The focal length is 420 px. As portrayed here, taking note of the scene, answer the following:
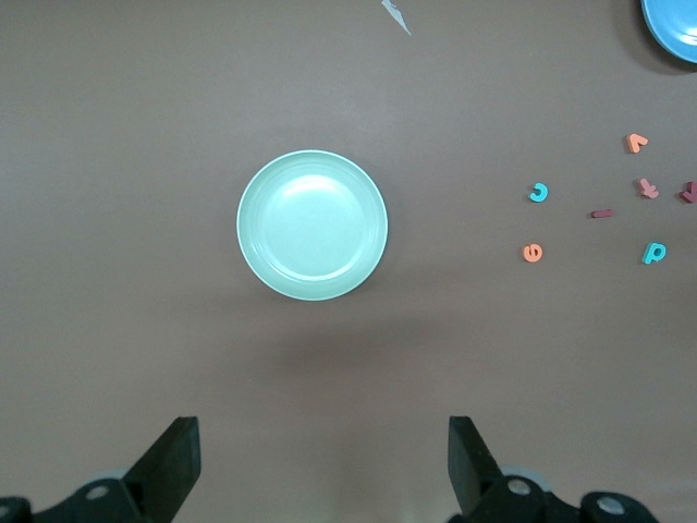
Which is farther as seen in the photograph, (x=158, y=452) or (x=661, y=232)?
(x=661, y=232)

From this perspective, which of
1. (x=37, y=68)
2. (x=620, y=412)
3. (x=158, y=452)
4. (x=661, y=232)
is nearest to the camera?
(x=158, y=452)

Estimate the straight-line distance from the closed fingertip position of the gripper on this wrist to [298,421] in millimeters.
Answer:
499

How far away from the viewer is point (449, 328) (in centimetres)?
61.0

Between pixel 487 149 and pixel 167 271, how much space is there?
47.0 cm

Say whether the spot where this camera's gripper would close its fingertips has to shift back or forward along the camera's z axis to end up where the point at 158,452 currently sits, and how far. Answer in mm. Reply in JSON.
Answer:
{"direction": "back", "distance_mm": 41}

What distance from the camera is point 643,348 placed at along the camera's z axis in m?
0.624

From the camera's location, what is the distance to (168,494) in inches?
4.91

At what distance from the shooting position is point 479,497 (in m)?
0.113

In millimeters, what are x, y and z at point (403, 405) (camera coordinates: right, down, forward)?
(77, 208, 629)

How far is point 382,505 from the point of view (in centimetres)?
65.8

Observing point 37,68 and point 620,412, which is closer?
point 37,68

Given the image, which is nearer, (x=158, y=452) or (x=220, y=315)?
(x=158, y=452)

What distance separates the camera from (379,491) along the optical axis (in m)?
0.654

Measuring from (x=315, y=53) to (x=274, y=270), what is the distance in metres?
0.288

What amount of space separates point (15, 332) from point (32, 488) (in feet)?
0.809

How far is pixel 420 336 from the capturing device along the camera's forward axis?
2.003 feet

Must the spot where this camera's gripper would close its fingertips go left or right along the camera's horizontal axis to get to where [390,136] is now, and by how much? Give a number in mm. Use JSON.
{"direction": "right", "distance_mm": 62}

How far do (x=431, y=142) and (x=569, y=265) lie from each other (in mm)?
263

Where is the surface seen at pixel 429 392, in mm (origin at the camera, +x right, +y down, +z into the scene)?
(116, 188, 626)

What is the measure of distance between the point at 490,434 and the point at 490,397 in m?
0.061

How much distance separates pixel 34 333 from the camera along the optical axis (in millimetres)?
595

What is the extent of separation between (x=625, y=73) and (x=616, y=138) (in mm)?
84

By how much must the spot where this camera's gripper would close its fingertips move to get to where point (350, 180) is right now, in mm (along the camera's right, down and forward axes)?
(8, -176, 395)

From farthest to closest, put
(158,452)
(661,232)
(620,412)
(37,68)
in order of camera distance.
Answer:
(620,412), (661,232), (37,68), (158,452)

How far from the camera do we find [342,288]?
57.3 cm

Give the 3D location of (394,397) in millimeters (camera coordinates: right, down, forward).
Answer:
(64, 194, 626)
